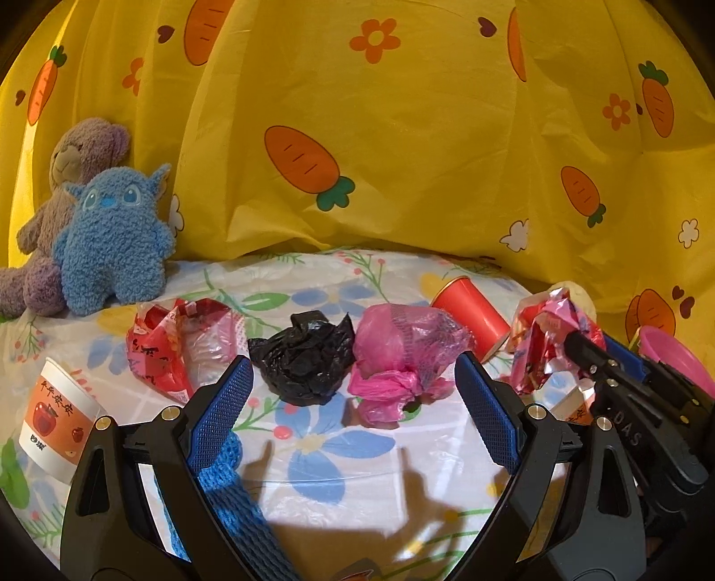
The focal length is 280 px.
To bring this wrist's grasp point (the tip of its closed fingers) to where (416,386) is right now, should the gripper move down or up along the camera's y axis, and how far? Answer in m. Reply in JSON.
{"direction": "down", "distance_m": 0.042}

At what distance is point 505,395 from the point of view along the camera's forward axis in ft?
0.26

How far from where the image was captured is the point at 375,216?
0.42m

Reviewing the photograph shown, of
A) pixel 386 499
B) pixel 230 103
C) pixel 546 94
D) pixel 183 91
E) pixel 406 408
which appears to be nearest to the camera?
pixel 386 499

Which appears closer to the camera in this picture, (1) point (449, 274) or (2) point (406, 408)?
(2) point (406, 408)

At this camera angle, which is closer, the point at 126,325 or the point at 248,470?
the point at 248,470

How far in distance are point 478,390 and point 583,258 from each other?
0.65m

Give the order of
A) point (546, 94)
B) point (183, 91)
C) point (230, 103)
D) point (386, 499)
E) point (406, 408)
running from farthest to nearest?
point (546, 94) > point (183, 91) > point (230, 103) > point (406, 408) > point (386, 499)

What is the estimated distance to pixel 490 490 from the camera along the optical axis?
142mm

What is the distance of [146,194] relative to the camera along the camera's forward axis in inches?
11.13

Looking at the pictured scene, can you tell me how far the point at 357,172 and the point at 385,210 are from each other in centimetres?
7.4

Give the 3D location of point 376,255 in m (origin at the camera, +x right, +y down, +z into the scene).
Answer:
(0.035, -0.046, 0.429)

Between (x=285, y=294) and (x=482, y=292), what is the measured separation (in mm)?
286

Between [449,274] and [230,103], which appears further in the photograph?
[449,274]

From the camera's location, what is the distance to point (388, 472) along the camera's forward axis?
16.1 cm

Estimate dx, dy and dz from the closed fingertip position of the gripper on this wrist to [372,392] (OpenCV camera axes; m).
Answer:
(0.013, 0.041, 0.050)

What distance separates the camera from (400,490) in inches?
5.84

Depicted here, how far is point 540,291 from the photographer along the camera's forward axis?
1.571 feet

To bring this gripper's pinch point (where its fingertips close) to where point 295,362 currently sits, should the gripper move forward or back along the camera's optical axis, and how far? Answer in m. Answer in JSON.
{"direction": "forward", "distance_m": 0.051}

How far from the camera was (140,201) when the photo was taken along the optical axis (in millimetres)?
274

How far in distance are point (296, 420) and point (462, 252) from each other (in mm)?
369

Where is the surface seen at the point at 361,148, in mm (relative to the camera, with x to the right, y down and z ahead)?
(11, -201, 368)

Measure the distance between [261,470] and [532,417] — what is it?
0.17m

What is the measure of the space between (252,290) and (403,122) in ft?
1.00

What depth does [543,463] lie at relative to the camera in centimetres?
4.7

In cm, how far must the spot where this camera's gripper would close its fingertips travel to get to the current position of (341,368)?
9.5

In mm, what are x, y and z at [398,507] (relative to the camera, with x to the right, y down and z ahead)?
(30, 150, 136)
